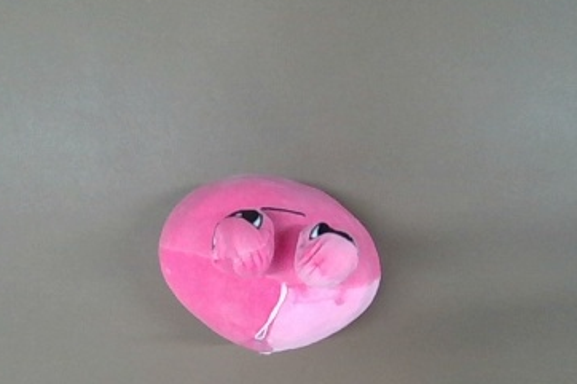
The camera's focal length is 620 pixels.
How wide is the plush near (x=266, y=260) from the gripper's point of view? 16.8 centimeters
